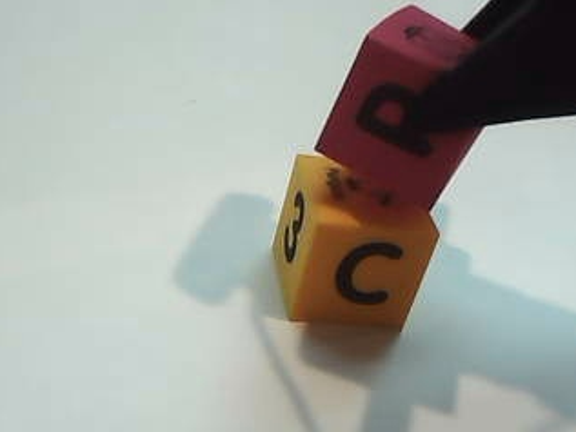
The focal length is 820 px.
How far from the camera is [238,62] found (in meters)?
0.539

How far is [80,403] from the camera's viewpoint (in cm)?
28.0

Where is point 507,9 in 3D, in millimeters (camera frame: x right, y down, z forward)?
(84, -79, 321)

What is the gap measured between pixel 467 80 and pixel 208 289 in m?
0.136

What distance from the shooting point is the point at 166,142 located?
434mm

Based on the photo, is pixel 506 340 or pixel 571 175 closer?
pixel 506 340

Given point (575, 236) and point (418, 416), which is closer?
point (418, 416)

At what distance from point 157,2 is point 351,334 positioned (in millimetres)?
348

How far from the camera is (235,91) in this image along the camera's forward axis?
0.501m

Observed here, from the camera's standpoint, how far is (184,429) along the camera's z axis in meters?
0.282

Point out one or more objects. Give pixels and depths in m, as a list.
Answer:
- red-pink cube (400, 109): 0.301 m
- yellow cube (355, 262): 0.326 m

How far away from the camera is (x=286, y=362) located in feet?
1.046

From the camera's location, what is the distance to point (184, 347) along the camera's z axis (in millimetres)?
313

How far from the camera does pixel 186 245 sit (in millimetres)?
365

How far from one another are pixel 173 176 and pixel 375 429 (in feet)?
0.556

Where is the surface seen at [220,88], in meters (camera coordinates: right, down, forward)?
(-0.041, -0.079, 0.502)

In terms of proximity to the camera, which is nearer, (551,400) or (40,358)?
(40,358)

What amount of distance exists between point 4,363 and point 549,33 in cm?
21.4
